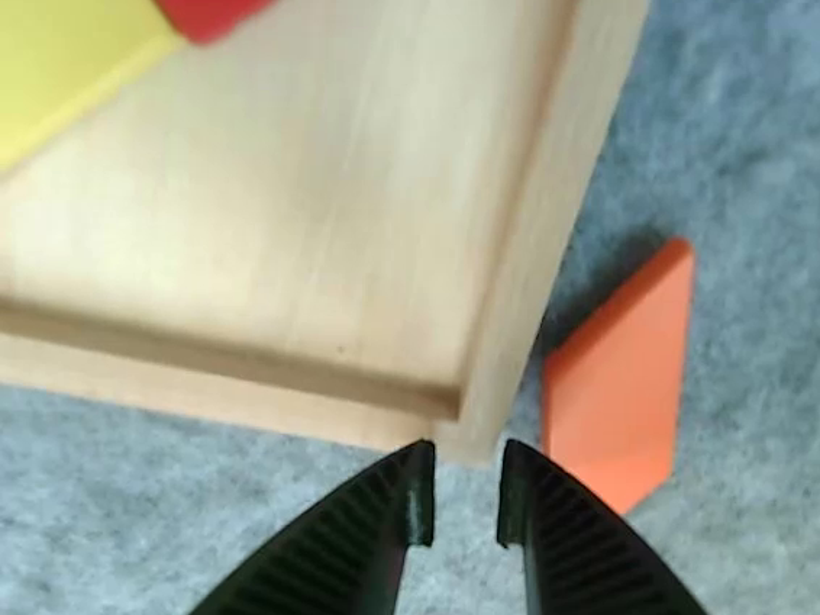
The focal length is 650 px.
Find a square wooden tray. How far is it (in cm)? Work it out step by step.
Position in the image: (290, 266)
Endpoints: (52, 141), (571, 230)
Size in pixels = sqrt((571 - 52)^2 + (230 - 141)^2) = 527 px
Real size: about 8.4 cm
Depth = focal length * real size / size in pixels = 650 * 8.4 / 527 = 10.4 cm
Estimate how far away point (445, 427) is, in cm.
12.7
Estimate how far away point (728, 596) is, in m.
0.164
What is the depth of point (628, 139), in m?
0.111
